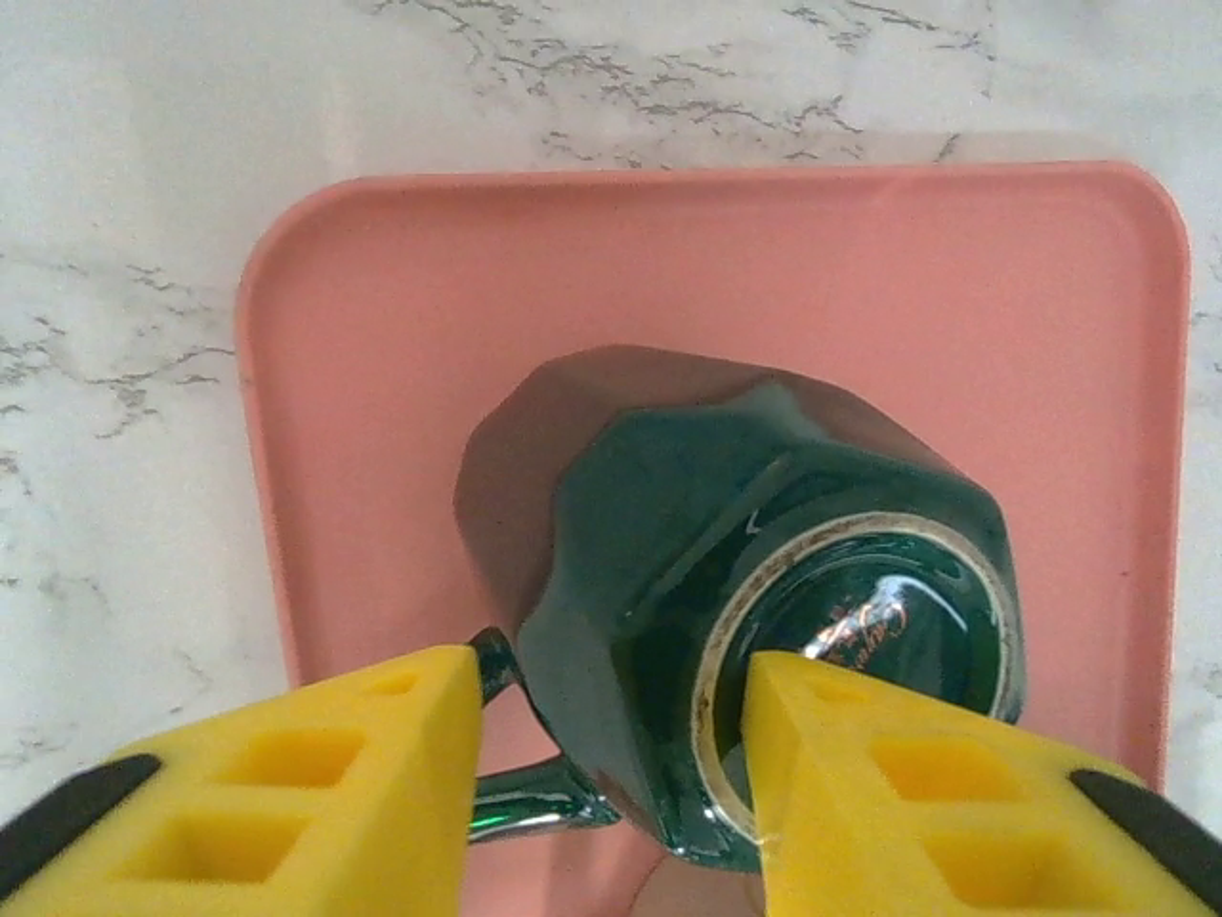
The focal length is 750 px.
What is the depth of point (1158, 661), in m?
0.253
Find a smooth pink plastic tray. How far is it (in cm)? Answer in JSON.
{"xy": [999, 304], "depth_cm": 22.3}
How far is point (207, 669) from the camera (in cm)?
18.1
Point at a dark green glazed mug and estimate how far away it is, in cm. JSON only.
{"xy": [676, 514], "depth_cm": 9.3}
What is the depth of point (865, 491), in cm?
9.0
